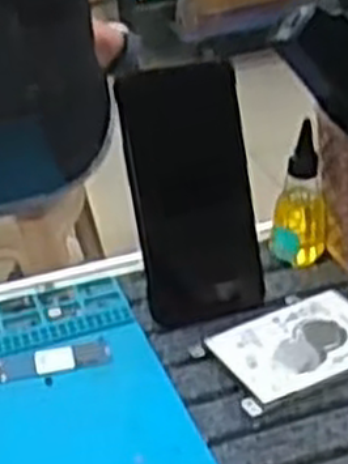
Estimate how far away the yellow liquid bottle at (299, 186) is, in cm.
67.1
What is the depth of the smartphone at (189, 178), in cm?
63.2
